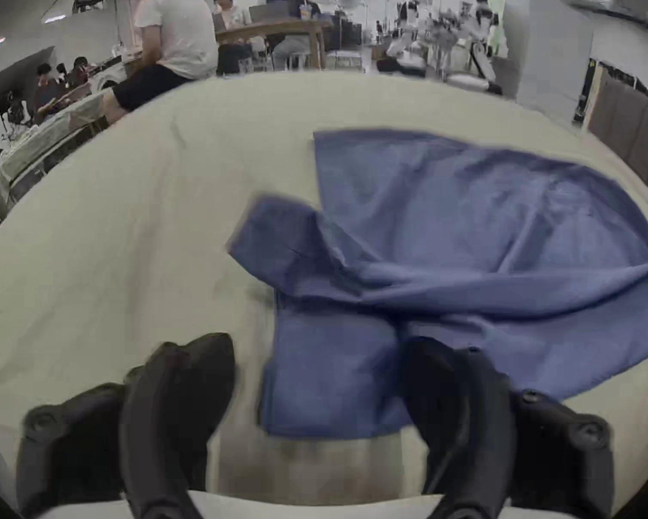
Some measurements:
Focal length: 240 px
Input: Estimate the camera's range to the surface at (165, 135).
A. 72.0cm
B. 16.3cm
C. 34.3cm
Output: C
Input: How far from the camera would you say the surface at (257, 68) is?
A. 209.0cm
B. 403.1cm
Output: A
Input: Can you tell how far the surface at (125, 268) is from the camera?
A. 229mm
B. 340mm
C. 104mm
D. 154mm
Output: D
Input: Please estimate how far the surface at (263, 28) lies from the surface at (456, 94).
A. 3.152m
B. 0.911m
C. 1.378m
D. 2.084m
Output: C
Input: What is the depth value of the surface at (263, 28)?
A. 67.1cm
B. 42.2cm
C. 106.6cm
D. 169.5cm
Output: C
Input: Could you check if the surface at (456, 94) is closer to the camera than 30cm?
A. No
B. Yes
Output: A
